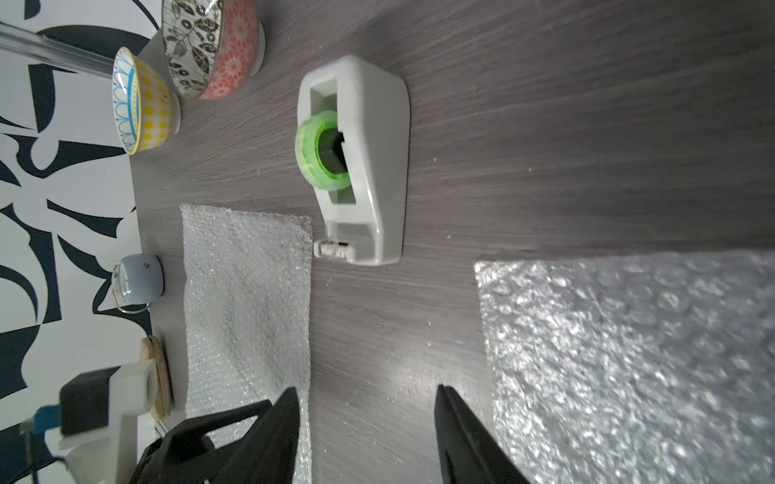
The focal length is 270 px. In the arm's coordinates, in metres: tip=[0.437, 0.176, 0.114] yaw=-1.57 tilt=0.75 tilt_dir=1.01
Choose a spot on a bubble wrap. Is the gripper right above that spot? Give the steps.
Bubble wrap: at (631, 347)
Spot straight below the gripper: (472, 319)
Offset right in the picture ≈ 0.073 m
Offset up in the picture ≈ 0.005 m, ignoring height (the point only appears below the landing spot because of the viewpoint)
Picture right, in the arm's axes = (cos(yaw), sin(yaw)) = (cos(-1.57), sin(-1.57)) = (0.001, -1.000)
Picture up, in the arm's axes = (-sin(yaw), cos(yaw)) = (1.000, 0.001)
Move = offset right × picture right + offset up × picture up = 0.073 × (0.001, -1.000) + 0.005 × (1.000, 0.001) = (0.005, -0.073) m
New position = tip + move = (0.437, 0.176) + (0.005, -0.073) = (0.442, 0.103) m
Distance to move = √(0.005² + (-0.073)²) = 0.073 m
Lined up (within 0.02 m)? 0.073 ≥ 0.02, so no
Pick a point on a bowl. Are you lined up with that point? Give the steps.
Bowl: at (146, 106)
Spot straight below the gripper: (472, 319)
Offset right in the picture ≈ -0.382 m
Offset up in the picture ≈ 0.185 m
Picture right, in the arm's axes = (cos(yaw), sin(yaw)) = (cos(-1.57), sin(-1.57)) = (0.001, -1.000)
Picture up, in the arm's axes = (-sin(yaw), cos(yaw)) = (1.000, 0.001)
Move = offset right × picture right + offset up × picture up = -0.382 × (0.001, -1.000) + 0.185 × (1.000, 0.001) = (0.185, 0.382) m
New position = tip + move = (0.437, 0.176) + (0.185, 0.382) = (0.622, 0.558) m
Distance to move = √(0.185² + 0.382²) = 0.424 m
Lined up (within 0.02 m)? 0.424 ≥ 0.02, so no
